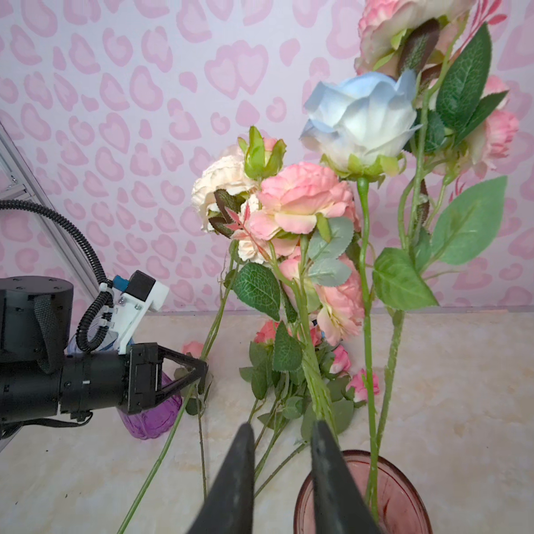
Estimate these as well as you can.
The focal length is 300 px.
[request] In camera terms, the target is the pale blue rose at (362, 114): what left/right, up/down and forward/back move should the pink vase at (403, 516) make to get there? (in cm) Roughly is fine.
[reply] Left 5 centimeters, up 26 centimeters and back 5 centimeters
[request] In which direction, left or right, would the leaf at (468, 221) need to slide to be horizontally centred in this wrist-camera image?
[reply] Left
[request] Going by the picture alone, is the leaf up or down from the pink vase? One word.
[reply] Up
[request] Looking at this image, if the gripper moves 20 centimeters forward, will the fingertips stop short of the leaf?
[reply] No
